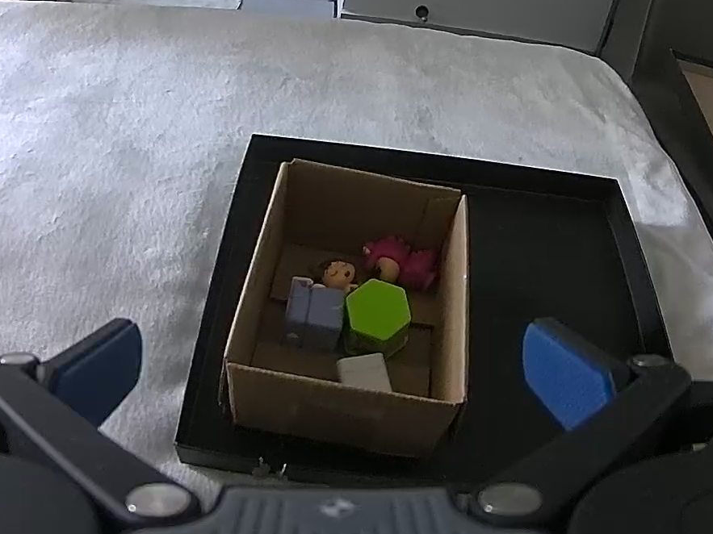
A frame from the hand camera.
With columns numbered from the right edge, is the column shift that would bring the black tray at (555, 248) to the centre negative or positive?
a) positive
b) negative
a)

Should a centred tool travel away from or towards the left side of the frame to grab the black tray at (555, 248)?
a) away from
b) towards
a)

